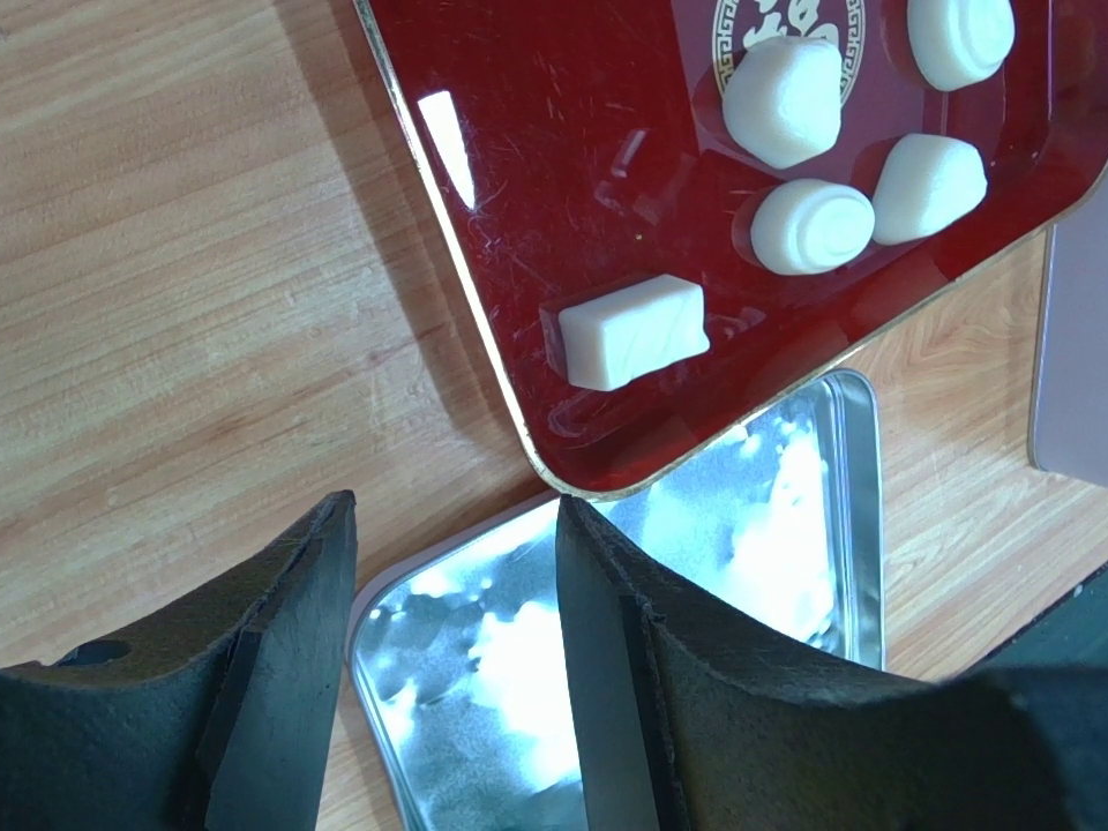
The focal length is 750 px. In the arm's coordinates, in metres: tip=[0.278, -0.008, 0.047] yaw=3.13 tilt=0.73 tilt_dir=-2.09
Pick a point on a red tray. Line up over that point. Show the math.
Red tray: at (590, 174)
Spot straight below the gripper: (389, 459)
Offset right in the image ~ 0.052 m
Offset up in the image ~ 0.070 m
Image right, in the arm's axes = (cos(yaw), sin(yaw)) = (cos(3.13), sin(3.13)) = (-1.000, 0.012)
Image up, in the arm's axes = (-sin(yaw), cos(yaw)) = (-0.012, -1.000)
Move = offset right * image right + offset up * image up = 0.052 * (-1.000, 0.012) + 0.070 * (-0.012, -1.000) = (-0.053, -0.069) m
New position = tip + move = (0.278, -0.008) + (-0.053, -0.069) = (0.225, -0.077) m
Length of the move = sqrt((-0.053)**2 + (-0.069)**2) = 0.087 m
Lined up to begin with (within 0.02 m)? 0.087 >= 0.02, so no
